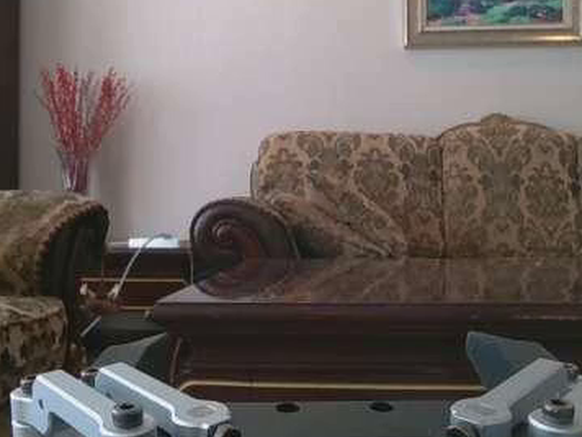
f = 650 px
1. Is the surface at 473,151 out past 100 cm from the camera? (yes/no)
yes
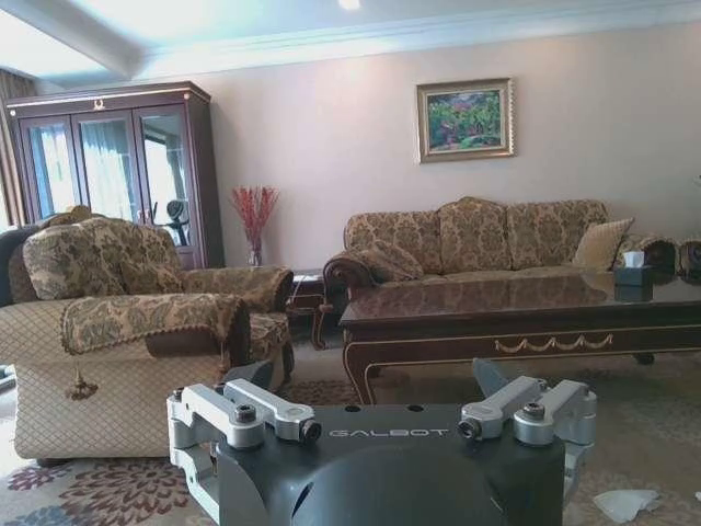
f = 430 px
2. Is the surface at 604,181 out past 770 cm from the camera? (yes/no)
no
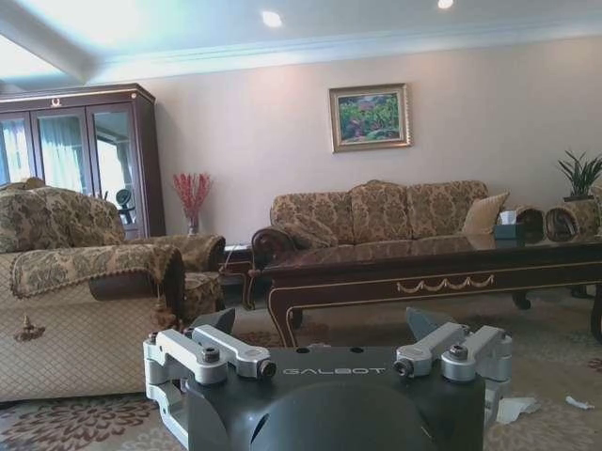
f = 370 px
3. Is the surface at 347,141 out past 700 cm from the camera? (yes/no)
no
